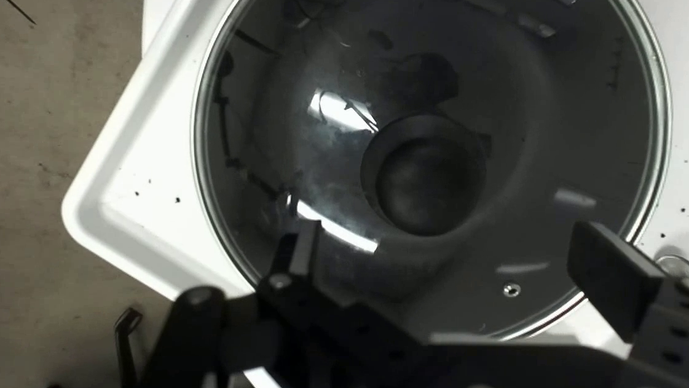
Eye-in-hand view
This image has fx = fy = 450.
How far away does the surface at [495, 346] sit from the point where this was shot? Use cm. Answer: 9.6
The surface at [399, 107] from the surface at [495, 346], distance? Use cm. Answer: 25.5
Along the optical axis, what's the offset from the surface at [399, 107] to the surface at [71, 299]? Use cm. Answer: 107.4
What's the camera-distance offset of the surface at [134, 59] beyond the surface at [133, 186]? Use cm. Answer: 75.0
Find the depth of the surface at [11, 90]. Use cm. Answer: 119.2
